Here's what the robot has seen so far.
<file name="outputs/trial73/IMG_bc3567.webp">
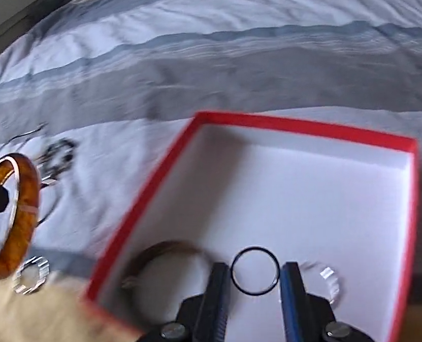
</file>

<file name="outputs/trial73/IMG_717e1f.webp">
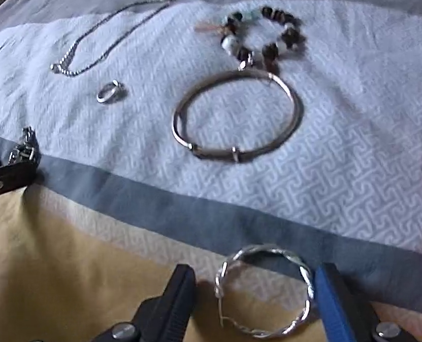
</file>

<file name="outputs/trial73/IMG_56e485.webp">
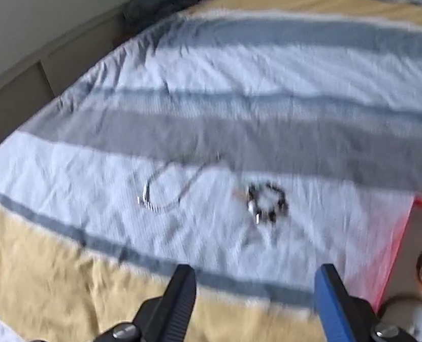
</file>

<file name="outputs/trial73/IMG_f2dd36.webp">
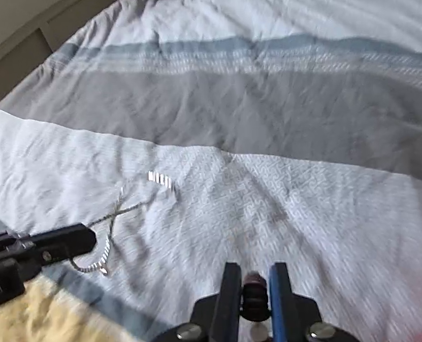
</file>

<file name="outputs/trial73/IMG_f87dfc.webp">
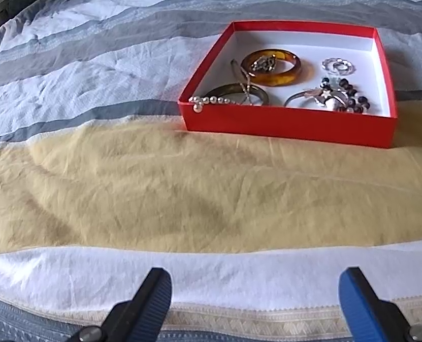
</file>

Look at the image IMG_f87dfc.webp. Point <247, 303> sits 17.4 cm from the camera.
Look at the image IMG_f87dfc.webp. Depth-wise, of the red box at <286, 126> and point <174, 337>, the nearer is point <174, 337>.
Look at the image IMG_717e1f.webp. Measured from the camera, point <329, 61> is 17.2 cm away.
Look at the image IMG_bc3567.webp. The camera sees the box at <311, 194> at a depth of 24.8 cm.
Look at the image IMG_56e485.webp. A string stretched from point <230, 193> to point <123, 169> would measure 21.9 cm.
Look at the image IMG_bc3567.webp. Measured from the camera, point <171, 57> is 48.1 cm away.
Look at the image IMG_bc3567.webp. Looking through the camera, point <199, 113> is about 30.0 cm away.
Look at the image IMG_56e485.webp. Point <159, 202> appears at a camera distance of 47.9 cm.
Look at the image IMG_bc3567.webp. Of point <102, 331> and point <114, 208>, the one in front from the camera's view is point <102, 331>.
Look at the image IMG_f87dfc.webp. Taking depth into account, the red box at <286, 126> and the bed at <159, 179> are 12.0 cm apart.
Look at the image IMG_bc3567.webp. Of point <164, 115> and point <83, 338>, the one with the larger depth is point <164, 115>.
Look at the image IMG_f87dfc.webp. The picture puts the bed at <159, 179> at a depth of 26.2 cm.
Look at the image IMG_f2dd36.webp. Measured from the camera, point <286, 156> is 29.3 cm away.
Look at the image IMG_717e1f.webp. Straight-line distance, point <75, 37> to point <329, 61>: 27.0 cm.
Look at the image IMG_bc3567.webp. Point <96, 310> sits 19.5 cm from the camera.
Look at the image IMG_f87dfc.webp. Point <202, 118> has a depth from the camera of 29.6 cm.
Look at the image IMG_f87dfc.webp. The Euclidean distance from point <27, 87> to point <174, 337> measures 51.4 cm.
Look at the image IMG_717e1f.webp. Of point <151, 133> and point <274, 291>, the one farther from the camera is point <151, 133>.
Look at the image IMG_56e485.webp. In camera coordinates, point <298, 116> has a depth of 57.5 cm.
